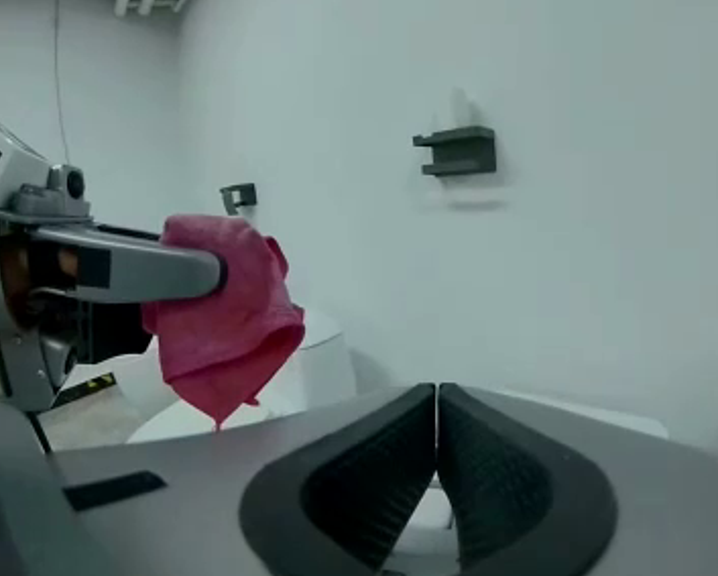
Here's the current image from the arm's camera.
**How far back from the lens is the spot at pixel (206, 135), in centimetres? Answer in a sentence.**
Looking through the camera, the spot at pixel (206, 135) is about 166 centimetres away.

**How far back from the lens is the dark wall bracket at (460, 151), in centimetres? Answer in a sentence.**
Looking through the camera, the dark wall bracket at (460, 151) is about 60 centimetres away.

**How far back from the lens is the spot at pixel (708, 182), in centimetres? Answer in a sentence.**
Looking through the camera, the spot at pixel (708, 182) is about 30 centimetres away.

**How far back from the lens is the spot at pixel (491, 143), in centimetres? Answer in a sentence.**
Looking through the camera, the spot at pixel (491, 143) is about 57 centimetres away.

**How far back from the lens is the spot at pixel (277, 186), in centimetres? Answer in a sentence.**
Looking through the camera, the spot at pixel (277, 186) is about 122 centimetres away.

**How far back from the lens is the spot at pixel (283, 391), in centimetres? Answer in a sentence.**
Looking through the camera, the spot at pixel (283, 391) is about 91 centimetres away.

